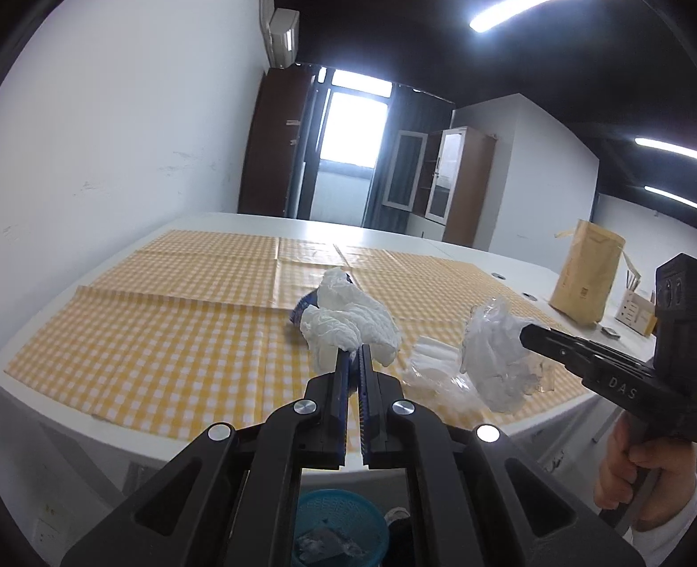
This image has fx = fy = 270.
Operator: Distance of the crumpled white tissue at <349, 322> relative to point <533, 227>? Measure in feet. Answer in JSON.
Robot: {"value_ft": 10}
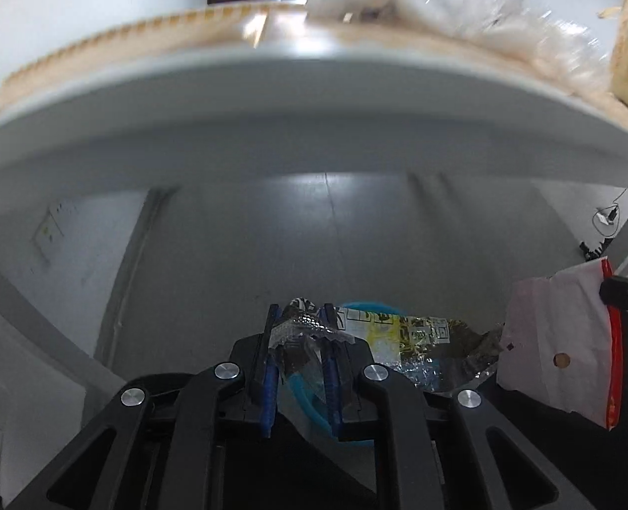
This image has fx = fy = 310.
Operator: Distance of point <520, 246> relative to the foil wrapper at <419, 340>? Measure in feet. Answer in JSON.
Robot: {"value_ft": 4}
